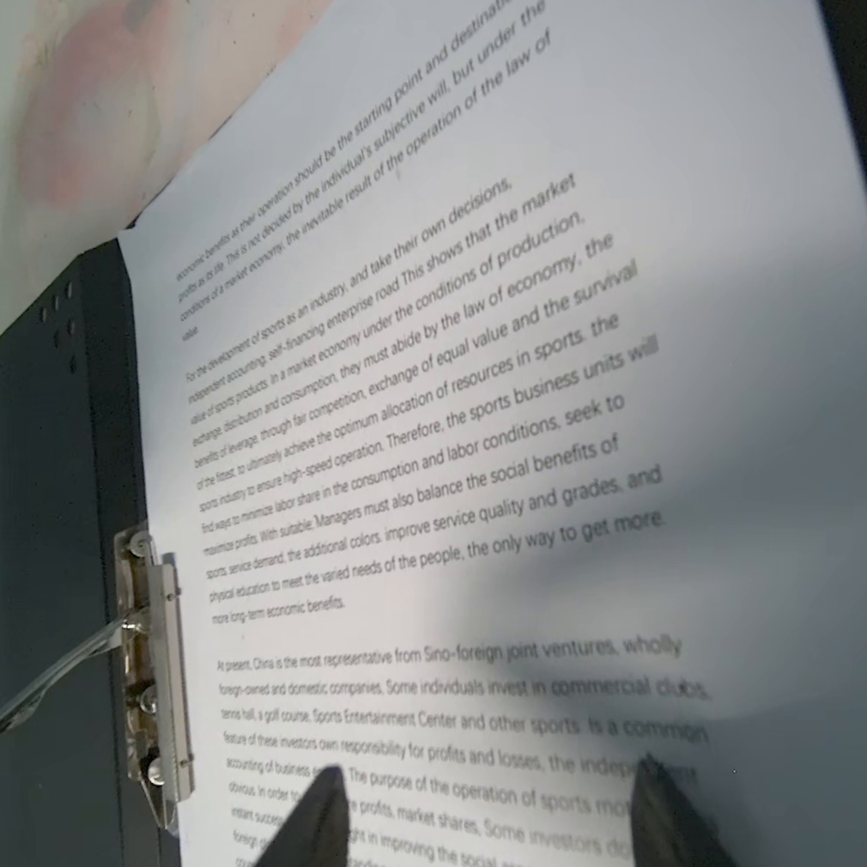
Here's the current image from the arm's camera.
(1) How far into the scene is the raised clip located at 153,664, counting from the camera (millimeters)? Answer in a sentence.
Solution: From where the picture was taken, the raised clip located at 153,664 is about 194mm away.
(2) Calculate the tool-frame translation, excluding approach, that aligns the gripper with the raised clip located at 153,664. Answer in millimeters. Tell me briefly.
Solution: It's 108mm left and 57mm down in the gripper's frame.
